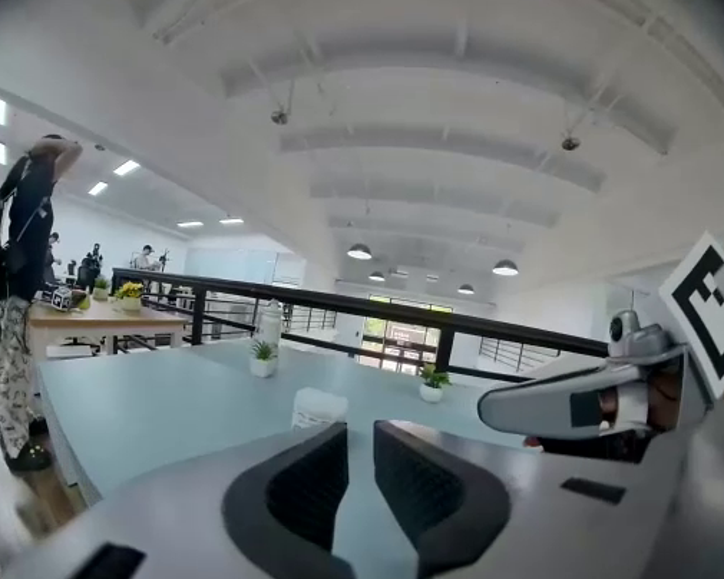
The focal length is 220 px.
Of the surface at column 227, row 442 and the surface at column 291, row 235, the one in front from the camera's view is the surface at column 227, row 442.
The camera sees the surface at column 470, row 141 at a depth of 2.94 m.
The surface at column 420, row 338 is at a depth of 7.05 m.
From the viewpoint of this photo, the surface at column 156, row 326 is 0.83 m away.
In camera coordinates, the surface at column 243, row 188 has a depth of 3.06 m.
